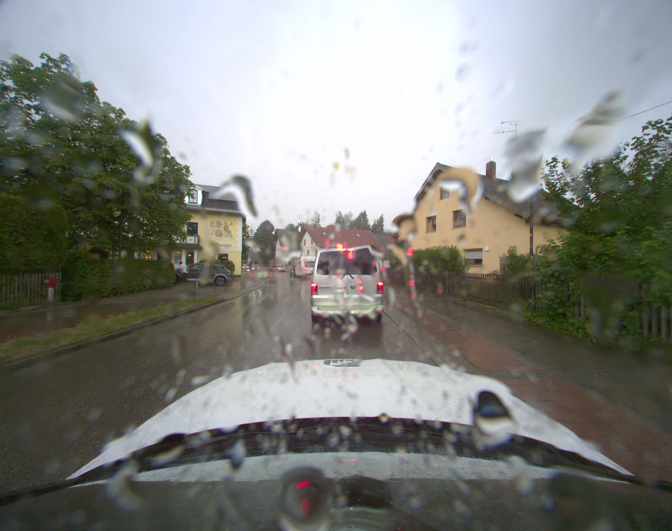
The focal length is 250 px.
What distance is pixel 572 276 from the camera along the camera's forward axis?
5.15 meters

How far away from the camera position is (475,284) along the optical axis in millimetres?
8621

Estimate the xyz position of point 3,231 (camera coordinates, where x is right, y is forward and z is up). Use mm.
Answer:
(-9308, 6932, 893)

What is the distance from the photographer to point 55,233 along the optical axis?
8.21m

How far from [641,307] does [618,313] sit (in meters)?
0.27

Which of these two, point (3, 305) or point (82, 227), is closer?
point (3, 305)

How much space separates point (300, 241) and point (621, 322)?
52993 millimetres

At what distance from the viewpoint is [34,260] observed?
25.2ft

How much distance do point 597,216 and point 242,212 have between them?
85.0 ft

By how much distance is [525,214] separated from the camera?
41.3ft

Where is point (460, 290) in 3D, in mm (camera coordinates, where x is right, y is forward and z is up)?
(4533, 9546, -999)

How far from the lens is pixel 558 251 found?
5121 millimetres

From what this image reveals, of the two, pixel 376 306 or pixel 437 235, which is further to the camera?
pixel 437 235

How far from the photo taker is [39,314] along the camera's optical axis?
24.2ft

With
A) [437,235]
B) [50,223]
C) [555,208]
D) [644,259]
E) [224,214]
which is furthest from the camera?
[224,214]

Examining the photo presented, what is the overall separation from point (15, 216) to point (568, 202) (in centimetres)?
1429

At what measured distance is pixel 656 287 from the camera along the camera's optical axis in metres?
3.75

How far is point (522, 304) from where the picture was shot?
6.43 metres

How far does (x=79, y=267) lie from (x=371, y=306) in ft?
35.9

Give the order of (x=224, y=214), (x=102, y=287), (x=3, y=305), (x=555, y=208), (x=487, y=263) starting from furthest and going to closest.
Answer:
(x=224, y=214), (x=487, y=263), (x=102, y=287), (x=3, y=305), (x=555, y=208)

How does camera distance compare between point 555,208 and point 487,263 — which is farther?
point 487,263

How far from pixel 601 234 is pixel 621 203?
0.65 metres

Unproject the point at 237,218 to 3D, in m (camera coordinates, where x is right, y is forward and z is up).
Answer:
(-10.77, 26.29, 4.67)
